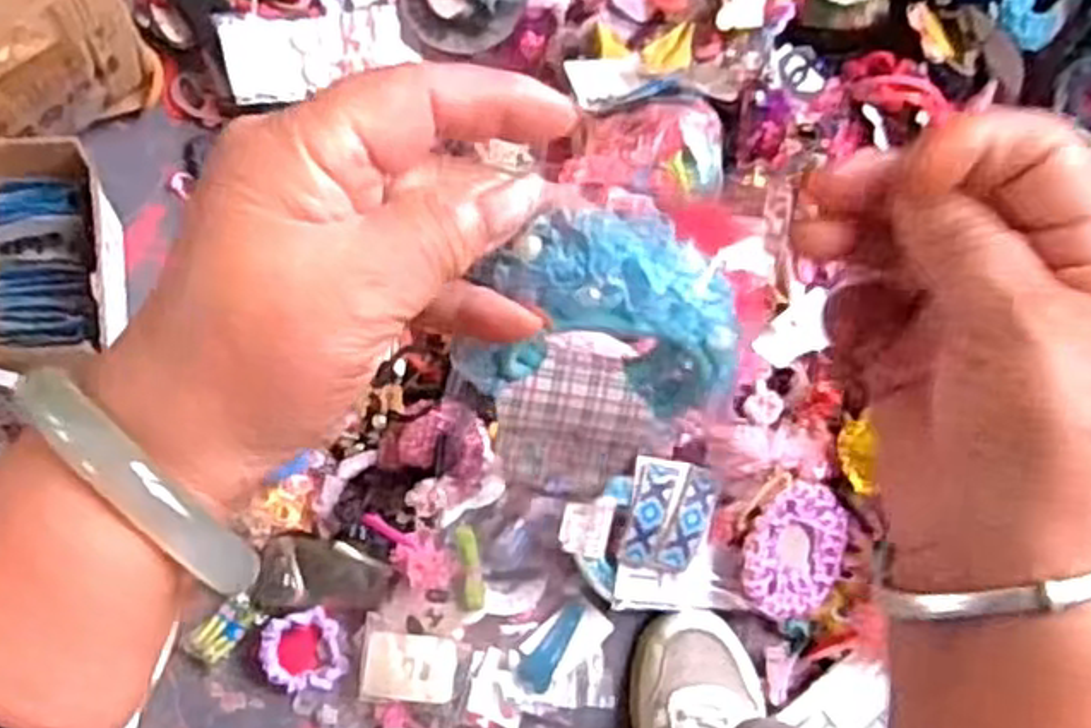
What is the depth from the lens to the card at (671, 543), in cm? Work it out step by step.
Opposite edges: (666, 459), (659, 610)
Actual span across the view ≈ 10.8 cm
Span in the image = sqrt((666 - 659)^2 + (610 - 459)^2) = 151 px
Focal length ≈ 1080 px
Distance = focal length * actual span / span in the image = 1080 * 10.8 / 151 = 77.2 cm
